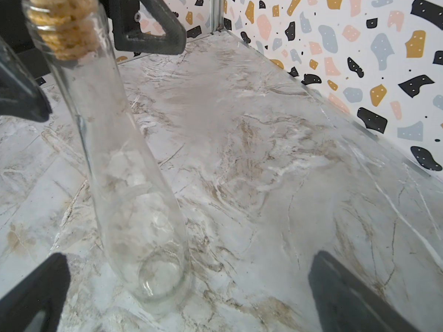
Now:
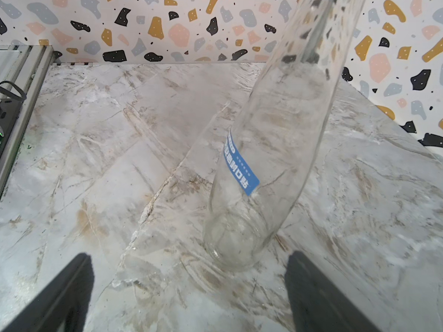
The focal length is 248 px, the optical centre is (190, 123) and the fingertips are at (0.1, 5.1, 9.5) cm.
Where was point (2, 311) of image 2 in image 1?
out of view
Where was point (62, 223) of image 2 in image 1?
out of view
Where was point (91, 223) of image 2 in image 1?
[20, 239]
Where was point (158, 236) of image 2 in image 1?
[77, 230]
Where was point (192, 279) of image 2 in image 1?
[104, 254]
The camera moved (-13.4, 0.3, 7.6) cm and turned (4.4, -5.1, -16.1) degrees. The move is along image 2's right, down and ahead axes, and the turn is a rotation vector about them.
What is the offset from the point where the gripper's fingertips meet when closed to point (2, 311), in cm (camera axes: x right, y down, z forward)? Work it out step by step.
Match in image 1: out of view, so can't triangulate
Depth by eye ≈ 22.6 cm
Right of the camera ≈ -17.2 cm
Down from the camera ≈ 16.0 cm
Offset = (right, down, depth) − fingertips = (-17.2, 16.0, 22.6) − (0.1, 5.1, 9.5) = (-17.3, 10.9, 13.1) cm
Between the fingers? no
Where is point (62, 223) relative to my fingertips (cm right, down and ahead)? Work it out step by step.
Match in image 1: out of view, so can't triangulate
Depth by eye ≈ 29.1 cm
Right of the camera ≈ -15.0 cm
Down from the camera ≈ 10.9 cm
Offset = (right, down, depth) − fingertips = (-15.0, 10.9, 29.1) − (0.1, 5.1, 9.5) = (-15.1, 5.8, 19.6) cm
Between the fingers? no
